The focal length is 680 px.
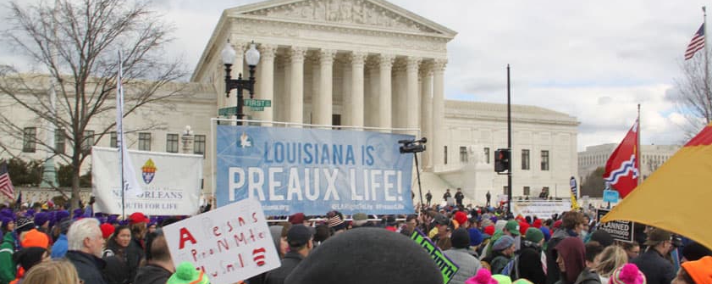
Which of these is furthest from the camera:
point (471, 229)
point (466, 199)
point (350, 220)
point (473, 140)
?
point (473, 140)

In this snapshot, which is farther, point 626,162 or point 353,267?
point 626,162

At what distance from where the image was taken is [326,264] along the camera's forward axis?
1.60 metres

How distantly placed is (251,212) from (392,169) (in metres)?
6.89

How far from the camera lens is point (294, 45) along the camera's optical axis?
55604mm

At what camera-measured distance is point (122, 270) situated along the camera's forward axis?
22.8ft

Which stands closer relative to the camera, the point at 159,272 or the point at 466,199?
the point at 159,272

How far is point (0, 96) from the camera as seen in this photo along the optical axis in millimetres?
55035

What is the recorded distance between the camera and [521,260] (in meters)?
7.47

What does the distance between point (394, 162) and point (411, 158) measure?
315mm

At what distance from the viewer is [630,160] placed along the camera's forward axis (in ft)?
44.1

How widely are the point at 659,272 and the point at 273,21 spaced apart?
50.6m

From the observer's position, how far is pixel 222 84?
58.7 meters

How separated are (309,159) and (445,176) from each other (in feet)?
150

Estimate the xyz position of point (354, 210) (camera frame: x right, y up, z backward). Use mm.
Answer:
(-27, -1118, -11135)

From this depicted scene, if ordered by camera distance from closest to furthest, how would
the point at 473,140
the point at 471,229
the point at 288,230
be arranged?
the point at 288,230, the point at 471,229, the point at 473,140

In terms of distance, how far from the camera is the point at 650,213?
6.57 feet

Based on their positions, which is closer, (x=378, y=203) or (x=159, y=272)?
(x=159, y=272)

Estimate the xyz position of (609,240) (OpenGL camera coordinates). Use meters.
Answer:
(2.75, -1.07, -7.43)

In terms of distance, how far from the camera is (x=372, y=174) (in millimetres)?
11400

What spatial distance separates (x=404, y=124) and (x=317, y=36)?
11.0 metres

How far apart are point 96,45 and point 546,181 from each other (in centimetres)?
5715

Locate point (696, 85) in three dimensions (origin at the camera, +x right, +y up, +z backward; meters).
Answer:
(17.69, 2.95, -35.58)
